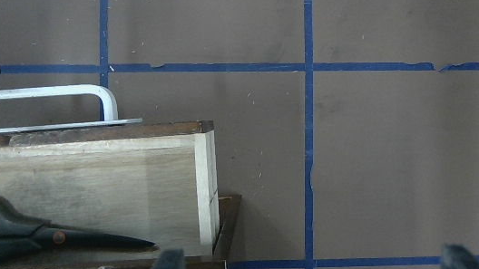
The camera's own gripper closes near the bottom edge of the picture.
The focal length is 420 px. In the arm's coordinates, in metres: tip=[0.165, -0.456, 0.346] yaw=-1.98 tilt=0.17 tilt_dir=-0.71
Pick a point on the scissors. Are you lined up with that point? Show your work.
Scissors: at (15, 235)
Spot straight below the gripper: (277, 170)
Offset right in the picture ≈ -0.221 m
Offset up in the picture ≈ -0.033 m
Picture right, in the arm's axes = (cos(yaw), sin(yaw)) = (cos(-1.98), sin(-1.98)) = (-0.398, -0.917)
Picture up, in the arm's axes = (-sin(yaw), cos(yaw)) = (0.917, -0.398)
Move = offset right · picture right + offset up · picture up = -0.221 · (-0.398, -0.917) + (-0.033) · (0.917, -0.398) = (0.058, 0.216) m
Target = tip + move = (0.165, -0.456) + (0.058, 0.216) = (0.223, -0.240) m
Length of the move = √(0.058² + 0.216²) = 0.224 m
Lined up (within 0.02 m)? 0.224 ≥ 0.02, so no
